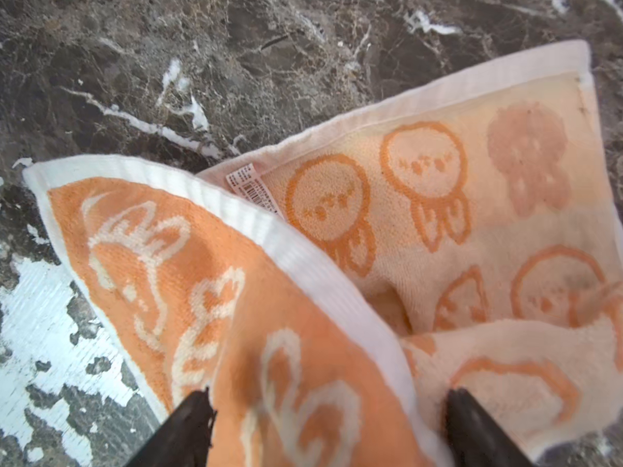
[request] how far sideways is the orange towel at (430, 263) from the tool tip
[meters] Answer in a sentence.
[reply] With respect to the gripper tips, the lateral displacement of the orange towel at (430, 263) is 0.058 meters to the right.
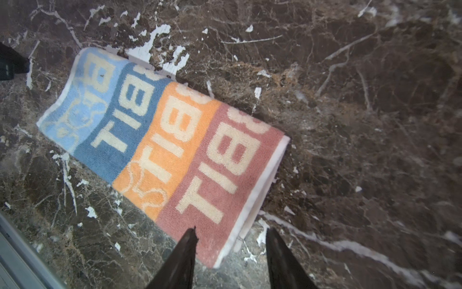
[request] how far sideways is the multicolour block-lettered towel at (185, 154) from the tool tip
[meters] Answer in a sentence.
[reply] With respect to the gripper tips, the lateral displacement of the multicolour block-lettered towel at (185, 154) is 0.041 meters to the left.
